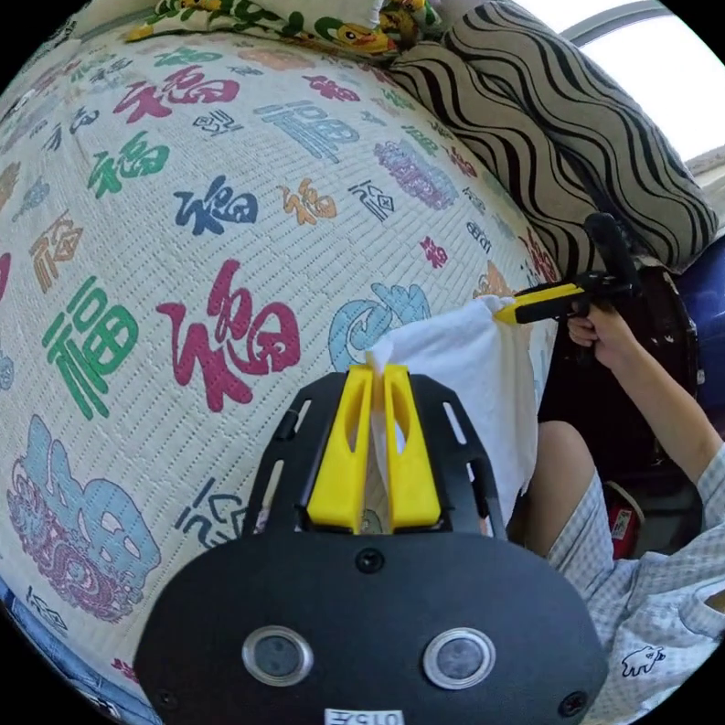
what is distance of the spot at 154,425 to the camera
0.158 m
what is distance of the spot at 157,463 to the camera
0.153 m
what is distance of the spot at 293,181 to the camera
0.248 m
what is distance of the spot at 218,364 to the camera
0.188 m
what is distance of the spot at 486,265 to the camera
0.396 m
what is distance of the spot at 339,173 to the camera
0.282 m
